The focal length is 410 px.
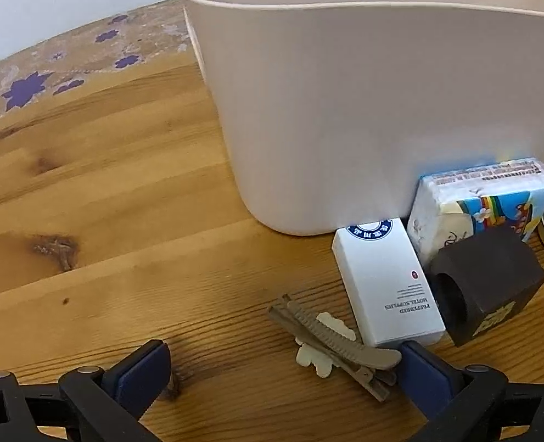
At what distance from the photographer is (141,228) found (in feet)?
0.71

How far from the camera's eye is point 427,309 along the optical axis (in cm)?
15.3

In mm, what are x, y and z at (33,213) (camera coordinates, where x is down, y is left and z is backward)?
(-7, 155, -235)

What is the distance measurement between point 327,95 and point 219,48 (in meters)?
0.04

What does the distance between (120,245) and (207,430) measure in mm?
110

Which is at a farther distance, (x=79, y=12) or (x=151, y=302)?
(x=79, y=12)

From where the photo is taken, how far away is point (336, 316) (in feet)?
0.56

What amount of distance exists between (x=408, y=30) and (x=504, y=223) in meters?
0.10

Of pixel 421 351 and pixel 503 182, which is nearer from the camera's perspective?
pixel 421 351

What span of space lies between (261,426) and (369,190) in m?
0.10

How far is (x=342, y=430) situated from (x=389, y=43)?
0.448 ft

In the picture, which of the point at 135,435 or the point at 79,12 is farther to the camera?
the point at 79,12

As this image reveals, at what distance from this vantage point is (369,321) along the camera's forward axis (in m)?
0.15

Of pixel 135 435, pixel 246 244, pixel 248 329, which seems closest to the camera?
pixel 135 435

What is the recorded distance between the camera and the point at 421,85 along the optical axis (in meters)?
0.12

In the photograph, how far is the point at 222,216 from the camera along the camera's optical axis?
0.22 metres

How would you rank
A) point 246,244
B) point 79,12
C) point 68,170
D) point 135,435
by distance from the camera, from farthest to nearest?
point 79,12, point 68,170, point 246,244, point 135,435

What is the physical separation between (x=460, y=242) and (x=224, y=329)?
0.349 feet

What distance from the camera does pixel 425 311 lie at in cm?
15.3

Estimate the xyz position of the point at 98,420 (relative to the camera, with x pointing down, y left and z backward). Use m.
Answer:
(0.040, 0.036, -0.072)

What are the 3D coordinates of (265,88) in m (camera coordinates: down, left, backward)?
(-0.042, 0.002, -0.126)

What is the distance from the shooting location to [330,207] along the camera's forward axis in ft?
0.57

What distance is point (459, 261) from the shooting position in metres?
0.15
